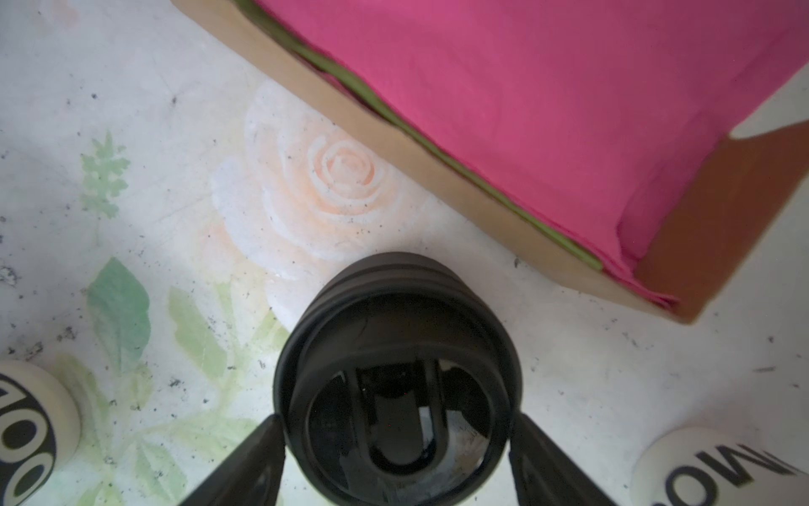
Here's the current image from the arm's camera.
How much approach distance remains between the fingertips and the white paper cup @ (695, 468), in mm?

11 millimeters.

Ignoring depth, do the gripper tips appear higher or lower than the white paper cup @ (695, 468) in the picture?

Higher.

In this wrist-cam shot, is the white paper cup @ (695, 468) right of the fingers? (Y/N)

Y.

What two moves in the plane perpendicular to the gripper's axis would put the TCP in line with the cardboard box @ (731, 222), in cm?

9.1 centimeters right, 6.3 centimeters up.

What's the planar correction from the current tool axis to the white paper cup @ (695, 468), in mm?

129 millimeters right, 40 millimeters down.

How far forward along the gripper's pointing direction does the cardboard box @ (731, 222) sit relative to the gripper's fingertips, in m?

0.012 meters.

